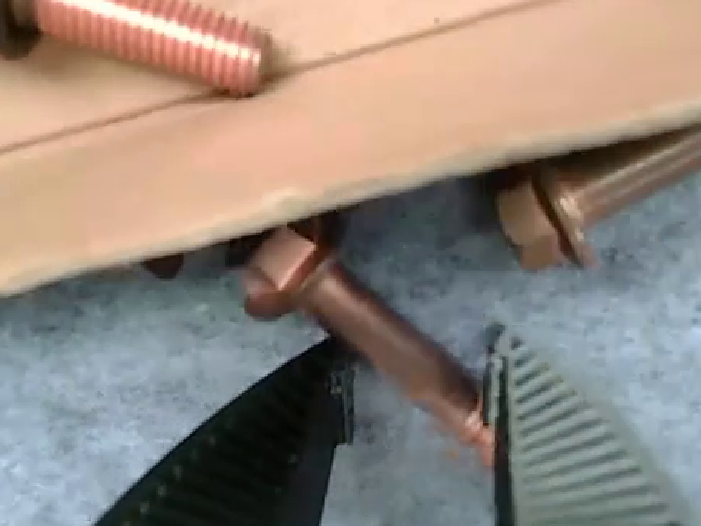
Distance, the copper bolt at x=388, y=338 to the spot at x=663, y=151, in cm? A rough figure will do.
Roughly 5 cm.
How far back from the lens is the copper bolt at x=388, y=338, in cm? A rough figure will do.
Estimated at 11 cm.
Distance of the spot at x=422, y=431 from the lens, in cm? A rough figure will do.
That's 13 cm.
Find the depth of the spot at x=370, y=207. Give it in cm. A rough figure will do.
It's roughly 11 cm from the lens.
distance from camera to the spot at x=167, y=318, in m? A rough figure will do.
Close to 0.12 m.
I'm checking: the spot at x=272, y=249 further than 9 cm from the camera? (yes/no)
Yes
